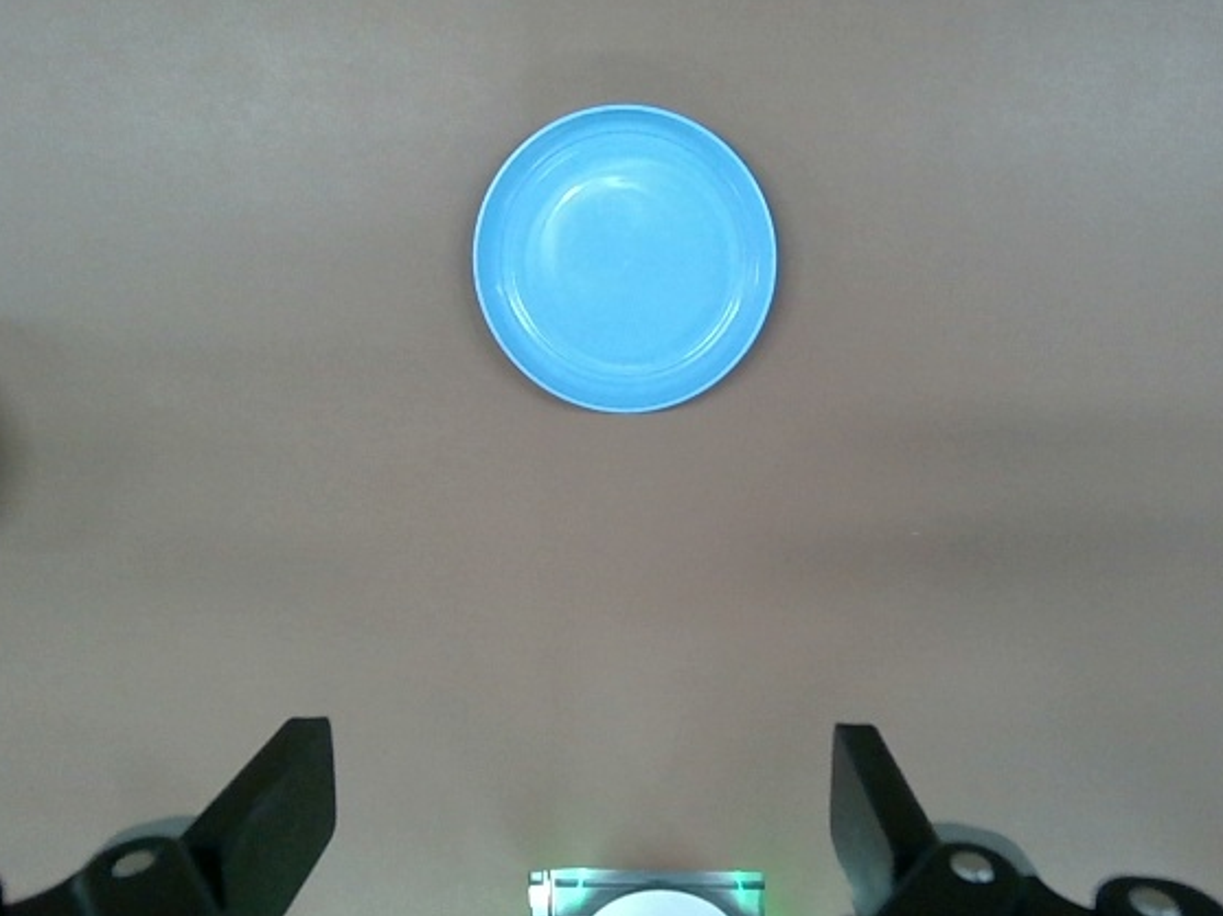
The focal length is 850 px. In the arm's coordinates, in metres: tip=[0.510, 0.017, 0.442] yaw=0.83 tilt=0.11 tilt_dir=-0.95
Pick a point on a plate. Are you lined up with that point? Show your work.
Plate: at (623, 261)
Spot straight below the gripper: (640, 377)
Offset right in the picture ≈ -0.009 m
Offset up in the picture ≈ 0.078 m
Picture right, in the arm's axes = (cos(yaw), sin(yaw)) = (cos(0.83), sin(0.83)) = (0.675, 0.738)
Picture up, in the arm's axes = (-sin(yaw), cos(yaw)) = (-0.738, 0.675)
Move = offset right × picture right + offset up × picture up = -0.009 × (0.675, 0.738) + 0.078 × (-0.738, 0.675) = (-0.064, 0.046) m
Target = tip + move = (0.510, 0.017) + (-0.064, 0.046) = (0.446, 0.063) m
Distance to move = √((-0.064)² + 0.046²) = 0.079 m
Lined up (within 0.02 m)? 0.079 ≥ 0.02, so no
